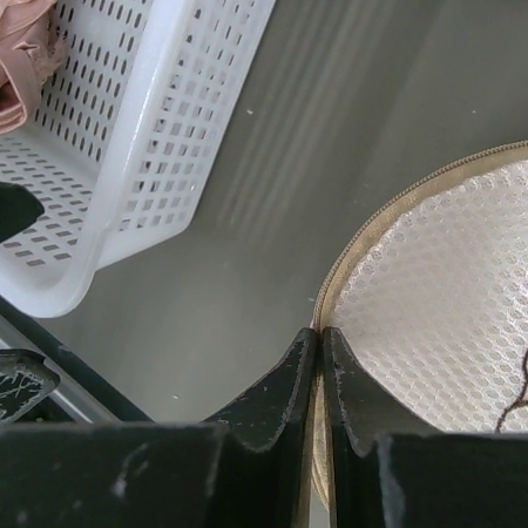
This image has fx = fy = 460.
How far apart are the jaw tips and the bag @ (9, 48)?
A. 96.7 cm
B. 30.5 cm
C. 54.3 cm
B
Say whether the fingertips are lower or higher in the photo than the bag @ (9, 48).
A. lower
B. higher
A
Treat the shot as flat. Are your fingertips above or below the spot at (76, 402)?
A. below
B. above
B
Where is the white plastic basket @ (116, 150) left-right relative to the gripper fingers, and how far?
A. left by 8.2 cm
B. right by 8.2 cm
A
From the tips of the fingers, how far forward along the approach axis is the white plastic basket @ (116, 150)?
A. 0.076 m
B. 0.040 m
A
